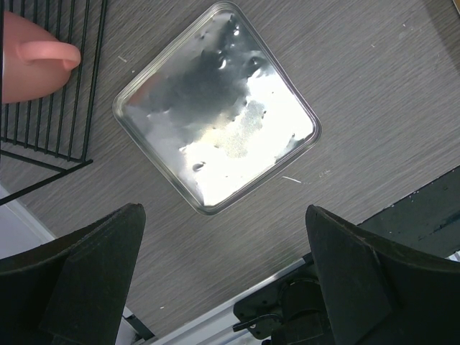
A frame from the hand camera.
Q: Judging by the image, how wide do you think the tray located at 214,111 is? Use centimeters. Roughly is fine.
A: Close to 19 centimeters.
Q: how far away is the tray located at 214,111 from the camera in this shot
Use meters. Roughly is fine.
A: I'd say 0.33 meters.
